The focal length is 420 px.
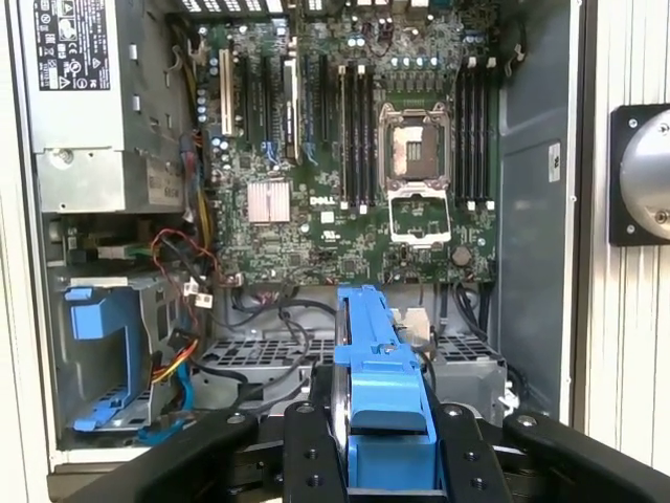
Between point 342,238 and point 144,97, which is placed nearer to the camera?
point 144,97

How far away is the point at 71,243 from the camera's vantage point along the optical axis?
33.3 centimetres

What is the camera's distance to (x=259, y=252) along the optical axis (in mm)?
457

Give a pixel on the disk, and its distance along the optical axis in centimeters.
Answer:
[380, 381], 10.5 centimeters

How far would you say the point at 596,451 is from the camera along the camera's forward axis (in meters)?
0.10

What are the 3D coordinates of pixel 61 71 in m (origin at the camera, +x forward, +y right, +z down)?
(0.293, -0.195, -0.133)

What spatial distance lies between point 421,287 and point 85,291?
0.33 meters

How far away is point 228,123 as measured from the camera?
428 mm

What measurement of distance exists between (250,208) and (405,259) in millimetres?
176

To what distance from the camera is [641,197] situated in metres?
0.46

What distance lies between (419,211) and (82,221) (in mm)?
322

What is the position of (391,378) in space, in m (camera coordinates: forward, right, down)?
(0.106, 0.015, 0.031)

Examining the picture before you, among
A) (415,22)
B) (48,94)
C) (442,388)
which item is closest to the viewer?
(48,94)

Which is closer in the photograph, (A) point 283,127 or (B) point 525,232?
(B) point 525,232

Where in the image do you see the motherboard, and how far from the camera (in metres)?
[344,158], 0.444 metres

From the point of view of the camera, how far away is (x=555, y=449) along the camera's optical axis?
99mm

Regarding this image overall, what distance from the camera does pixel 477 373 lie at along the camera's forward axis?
383 mm

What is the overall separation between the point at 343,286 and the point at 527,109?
0.25 m

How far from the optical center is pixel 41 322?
309mm
